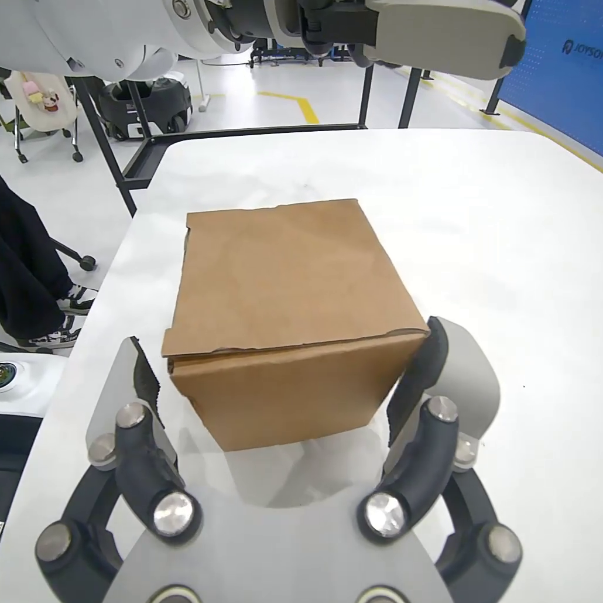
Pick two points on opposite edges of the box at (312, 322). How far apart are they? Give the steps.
Actual span ≈ 7.6 cm
Opposite edges: (164, 336), (419, 313)
Apparent span = √((419 − 164)² + (336 − 313)²) = 256 px
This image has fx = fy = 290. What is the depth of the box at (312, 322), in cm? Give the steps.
Depth = focal length × actual span / apparent span = 290 × 7.6 / 256 = 8.6 cm
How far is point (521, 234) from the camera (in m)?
0.26
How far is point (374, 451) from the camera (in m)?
0.14
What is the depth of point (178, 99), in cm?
183.2
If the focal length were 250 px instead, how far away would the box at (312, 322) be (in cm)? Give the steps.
Depth = focal length × actual span / apparent span = 250 × 7.6 / 256 = 7.4 cm
